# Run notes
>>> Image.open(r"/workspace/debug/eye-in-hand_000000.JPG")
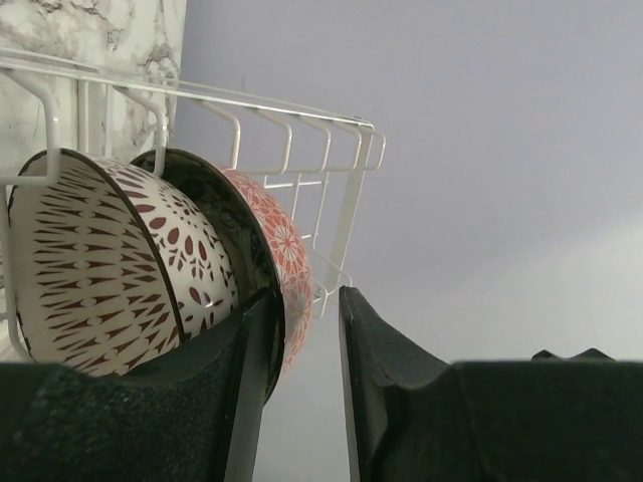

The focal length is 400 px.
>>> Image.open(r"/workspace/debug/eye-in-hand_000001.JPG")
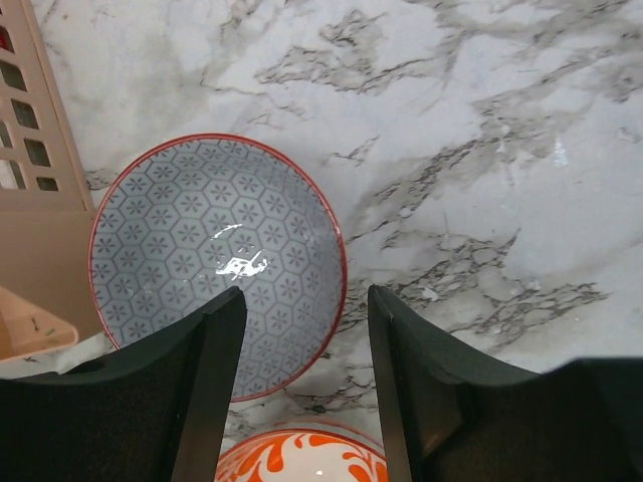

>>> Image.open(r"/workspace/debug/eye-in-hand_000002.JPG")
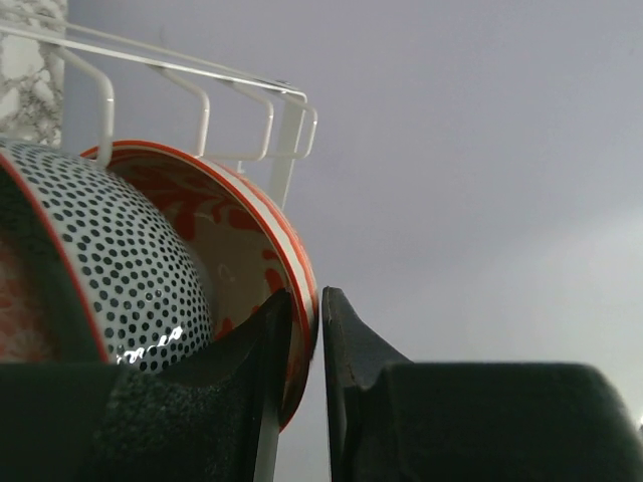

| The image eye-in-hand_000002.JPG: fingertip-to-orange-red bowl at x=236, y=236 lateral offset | left by 3cm |
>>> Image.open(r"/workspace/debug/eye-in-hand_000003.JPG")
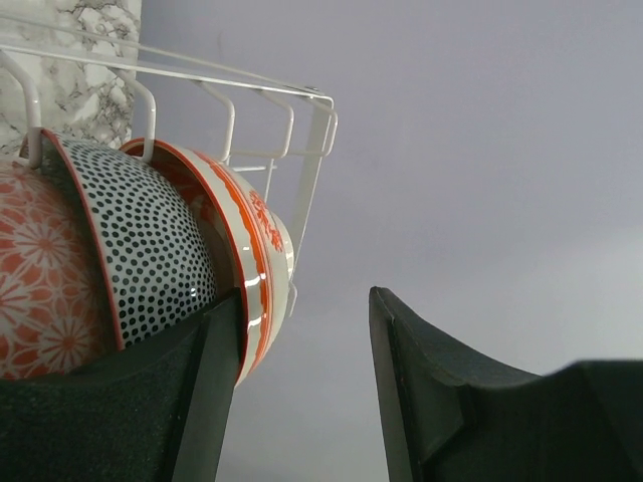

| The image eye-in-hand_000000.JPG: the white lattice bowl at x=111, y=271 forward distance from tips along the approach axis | 3cm |
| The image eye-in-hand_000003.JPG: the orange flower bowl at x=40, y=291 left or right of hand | left |
